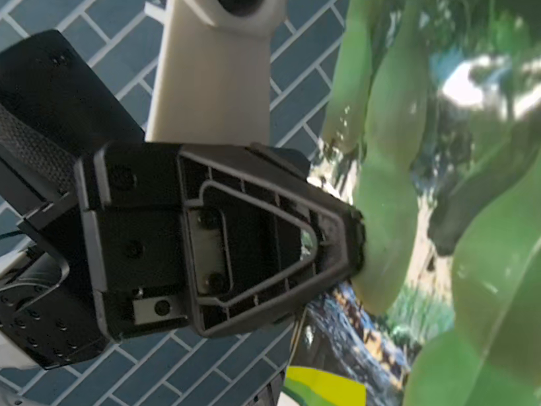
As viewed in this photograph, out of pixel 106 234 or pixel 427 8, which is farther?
pixel 106 234

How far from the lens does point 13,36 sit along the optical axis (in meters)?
0.63

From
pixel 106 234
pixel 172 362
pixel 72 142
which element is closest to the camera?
pixel 106 234

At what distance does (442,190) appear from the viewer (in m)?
0.09

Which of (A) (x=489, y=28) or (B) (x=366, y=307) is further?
(B) (x=366, y=307)

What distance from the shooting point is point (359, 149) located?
0.434 feet

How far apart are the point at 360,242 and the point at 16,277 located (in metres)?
0.26

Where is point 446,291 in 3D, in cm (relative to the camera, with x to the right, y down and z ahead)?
(3.5, 1.6, 8.3)

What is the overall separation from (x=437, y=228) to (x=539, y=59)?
3.5cm

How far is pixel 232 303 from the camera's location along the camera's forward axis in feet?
0.53

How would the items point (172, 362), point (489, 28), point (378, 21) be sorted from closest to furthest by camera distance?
point (489, 28) < point (378, 21) < point (172, 362)

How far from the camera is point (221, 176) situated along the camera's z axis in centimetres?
16.3

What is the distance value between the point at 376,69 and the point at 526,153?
6.7cm

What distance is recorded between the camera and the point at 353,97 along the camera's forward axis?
0.459 ft

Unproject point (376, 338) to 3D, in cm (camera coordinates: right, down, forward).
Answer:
(2.6, 3.1, 10.6)

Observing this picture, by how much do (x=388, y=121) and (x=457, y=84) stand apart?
2.9 centimetres

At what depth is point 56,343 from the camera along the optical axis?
0.30 metres

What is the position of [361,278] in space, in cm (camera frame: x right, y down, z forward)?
(2.5, 1.9, 12.0)

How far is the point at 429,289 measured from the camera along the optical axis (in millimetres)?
89

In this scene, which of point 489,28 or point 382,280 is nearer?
point 489,28

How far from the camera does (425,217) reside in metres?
0.10

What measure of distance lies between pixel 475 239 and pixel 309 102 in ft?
1.99

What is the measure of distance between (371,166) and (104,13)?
1.893 ft
